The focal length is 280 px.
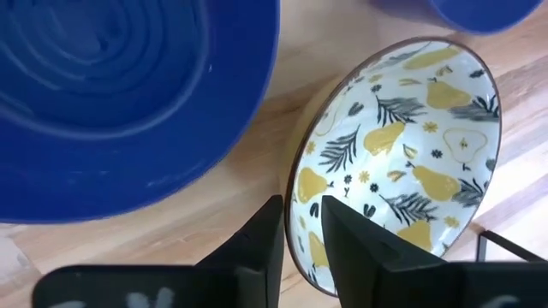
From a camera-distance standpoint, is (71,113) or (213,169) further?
(213,169)

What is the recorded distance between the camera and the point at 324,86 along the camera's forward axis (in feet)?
0.478

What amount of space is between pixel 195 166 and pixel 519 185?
1.054ft

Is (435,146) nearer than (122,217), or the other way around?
(122,217)

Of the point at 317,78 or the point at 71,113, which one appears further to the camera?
the point at 317,78

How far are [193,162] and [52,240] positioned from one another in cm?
7.6

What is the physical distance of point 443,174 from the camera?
15.6 centimetres

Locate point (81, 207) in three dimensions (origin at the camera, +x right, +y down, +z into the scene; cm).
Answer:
(-6.0, 1.6, 8.5)

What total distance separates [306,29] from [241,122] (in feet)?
0.216

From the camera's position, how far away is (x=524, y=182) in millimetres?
275

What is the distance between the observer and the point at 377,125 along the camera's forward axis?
147 millimetres

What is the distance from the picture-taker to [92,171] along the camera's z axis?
0.099 m

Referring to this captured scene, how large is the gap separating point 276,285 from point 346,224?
1.00 inches

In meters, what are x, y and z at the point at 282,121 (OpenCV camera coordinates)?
(0.004, -0.018, 0.146)

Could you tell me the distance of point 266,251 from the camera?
63 millimetres

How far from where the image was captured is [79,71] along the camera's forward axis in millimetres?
104

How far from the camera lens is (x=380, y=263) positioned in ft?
0.190

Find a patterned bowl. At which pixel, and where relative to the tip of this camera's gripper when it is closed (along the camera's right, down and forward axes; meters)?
(402, 145), offset (0.062, -0.024, 0.047)
